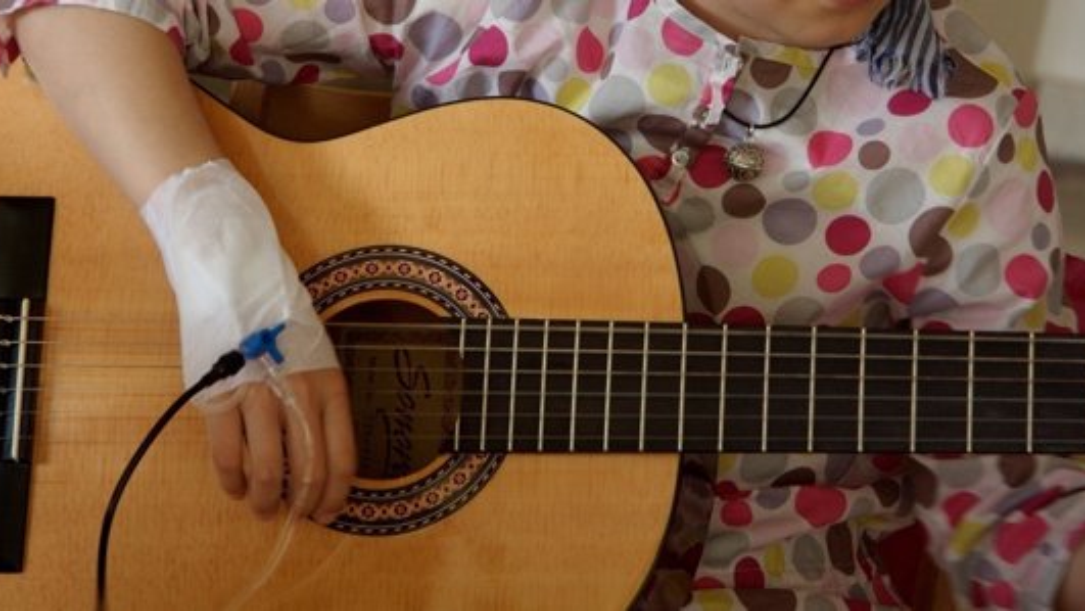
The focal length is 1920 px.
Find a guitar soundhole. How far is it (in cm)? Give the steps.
Position in the image: (399, 385)
Edge pixels: (387, 301), (411, 473)
Size in the image = √((411 − 387)² + (473 − 301)²) = 174 px
Physical size ≈ 8.6 cm
Depth = focal length × physical size ÷ size in the image = 1920 × 8.6 ÷ 174 = 94.9 cm
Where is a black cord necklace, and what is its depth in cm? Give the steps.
Position in the image: (748, 148)
Edge pixels: (730, 172), (838, 48)
Size in the image = √((838 − 730)² + (172 − 48)²) = 164 px
Physical size ≈ 8.7 cm
Depth = focal length × physical size ÷ size in the image = 1920 × 8.7 ÷ 164 = 101.9 cm
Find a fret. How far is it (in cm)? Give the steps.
Position in the image: (462, 401)
Edge pixels: (458, 450), (462, 319)
Size in the image = √((462 − 458)² + (450 − 319)²) = 131 px
Physical size ≈ 6.4 cm
Depth = focal length × physical size ÷ size in the image = 1920 × 6.4 ÷ 131 = 93.8 cm
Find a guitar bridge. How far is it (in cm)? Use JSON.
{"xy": [9, 383], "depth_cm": 92.8}
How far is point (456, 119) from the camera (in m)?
0.959
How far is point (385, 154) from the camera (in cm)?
95.3
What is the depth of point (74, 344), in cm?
93.3
